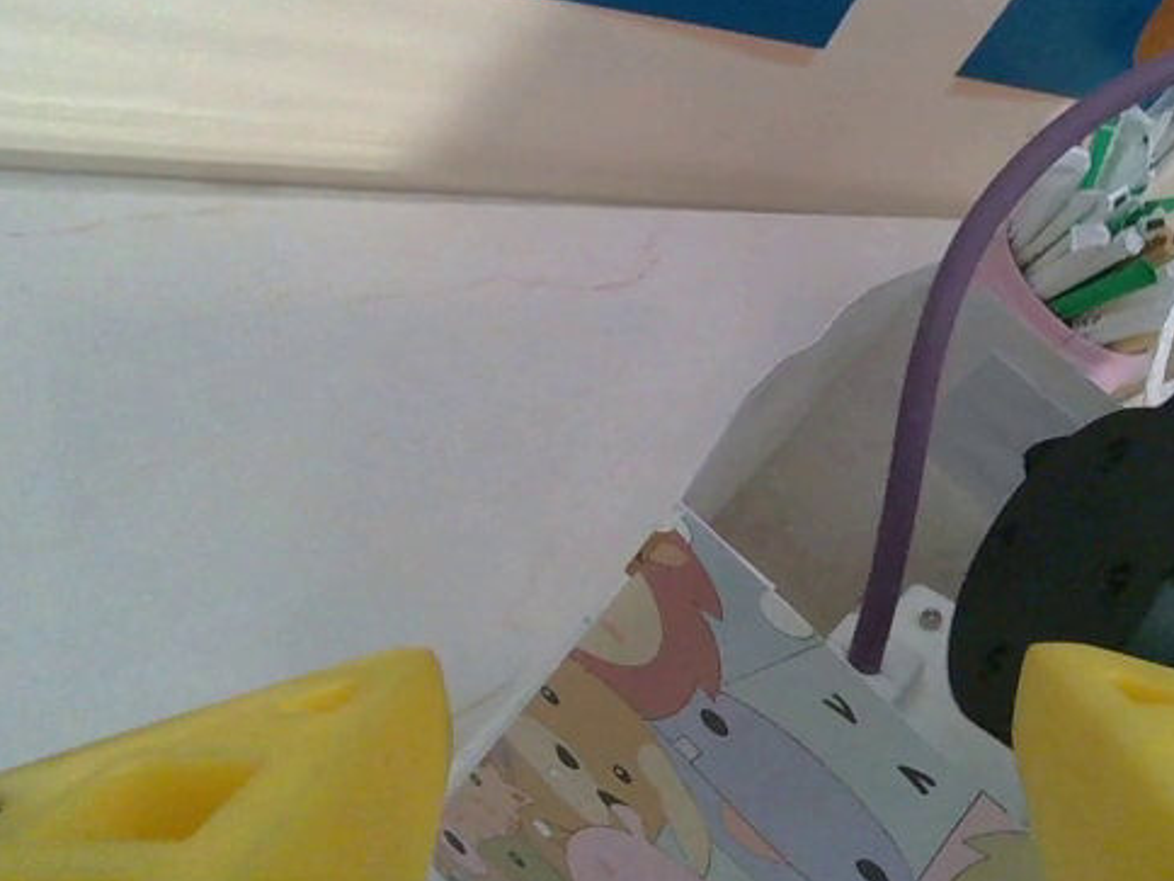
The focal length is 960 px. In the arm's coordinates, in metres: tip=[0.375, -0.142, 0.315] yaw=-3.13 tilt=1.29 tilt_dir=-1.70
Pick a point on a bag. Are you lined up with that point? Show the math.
Bag: pixel (821, 799)
Spot straight below the gripper: below the picture
Offset right in the picture ≈ 0.047 m
Offset up in the picture ≈ 0.017 m
Picture right, in the arm's axes = (cos(yaw), sin(yaw)) = (cos(-3.13), sin(-3.13)) = (-1.000, -0.012)
Picture up, in the arm's axes = (-sin(yaw), cos(yaw)) = (0.012, -1.000)
Move = offset right × picture right + offset up × picture up = 0.047 × (-1.000, -0.012) + 0.017 × (0.012, -1.000) = (-0.047, -0.018) m
New position = tip + move = (0.375, -0.142) + (-0.047, -0.018) = (0.328, -0.160) m
Length of the move = √((-0.047)² + (-0.018)²) = 0.050 m
Lined up (within 0.02 m)? 0.050 ≥ 0.02, so no
